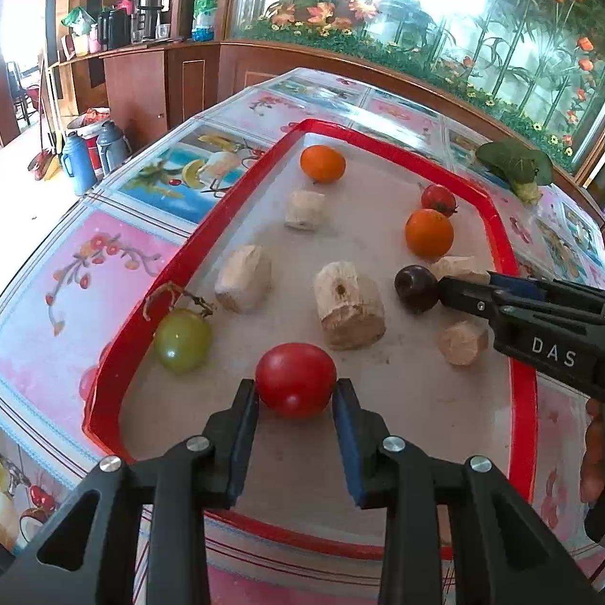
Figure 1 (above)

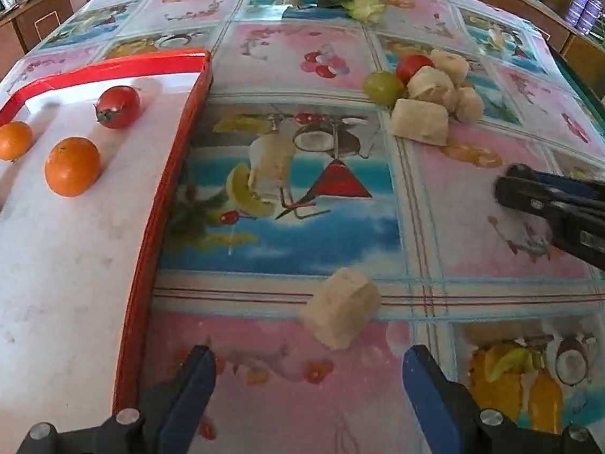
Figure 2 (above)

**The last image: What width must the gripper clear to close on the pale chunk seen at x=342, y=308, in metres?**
0.032 m

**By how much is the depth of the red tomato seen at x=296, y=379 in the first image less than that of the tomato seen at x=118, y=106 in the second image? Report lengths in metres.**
0.056 m

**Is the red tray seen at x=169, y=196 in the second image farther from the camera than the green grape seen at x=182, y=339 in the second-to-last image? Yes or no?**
yes

